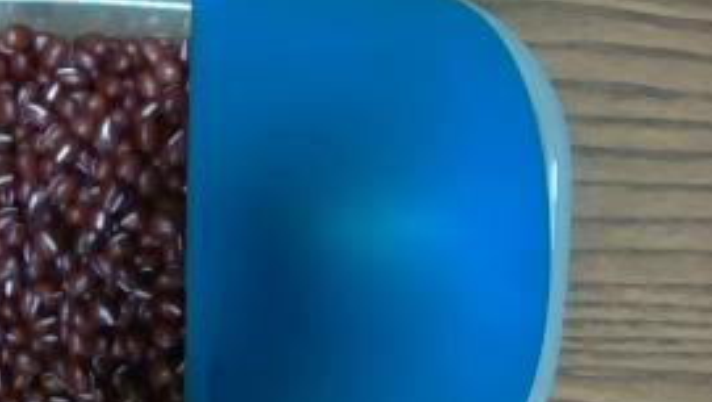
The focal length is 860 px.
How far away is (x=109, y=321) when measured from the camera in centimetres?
18.8

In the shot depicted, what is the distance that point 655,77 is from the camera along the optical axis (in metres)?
0.277

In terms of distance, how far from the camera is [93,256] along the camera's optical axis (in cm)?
18.6

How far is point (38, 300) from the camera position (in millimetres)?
184

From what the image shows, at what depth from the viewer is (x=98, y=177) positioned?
0.186 m

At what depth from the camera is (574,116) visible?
270mm

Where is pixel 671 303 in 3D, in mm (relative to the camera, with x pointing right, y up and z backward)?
(95, -32, -281)

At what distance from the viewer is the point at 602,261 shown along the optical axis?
27.5 centimetres

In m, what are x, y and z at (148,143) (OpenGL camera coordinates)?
(-0.047, 0.013, -0.189)

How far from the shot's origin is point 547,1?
0.877ft

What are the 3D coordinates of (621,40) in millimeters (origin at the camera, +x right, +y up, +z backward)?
(78, 48, -274)

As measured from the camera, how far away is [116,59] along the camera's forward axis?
192 millimetres
